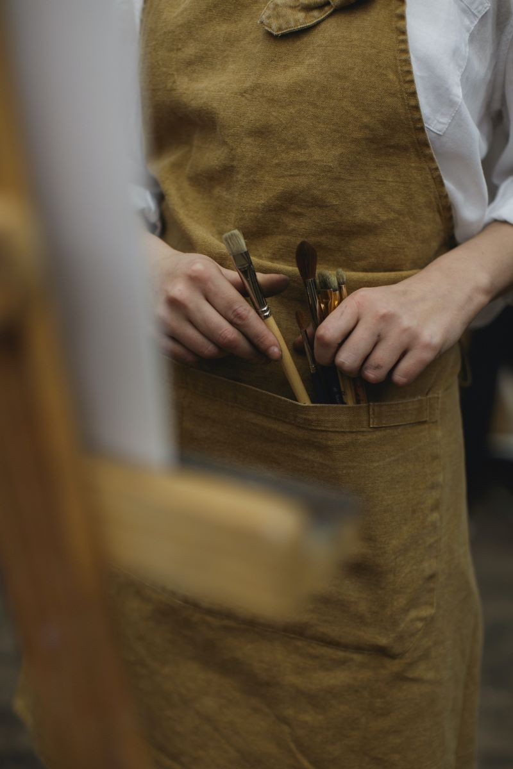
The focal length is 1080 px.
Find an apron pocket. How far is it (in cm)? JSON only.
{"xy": [354, 466], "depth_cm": 90.3}
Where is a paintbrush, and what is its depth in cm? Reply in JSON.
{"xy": [263, 307], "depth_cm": 87.4}
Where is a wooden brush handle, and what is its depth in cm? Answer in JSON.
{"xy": [289, 364], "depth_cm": 88.4}
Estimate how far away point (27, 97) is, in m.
0.56
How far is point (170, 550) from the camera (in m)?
0.58
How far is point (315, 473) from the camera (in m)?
0.92
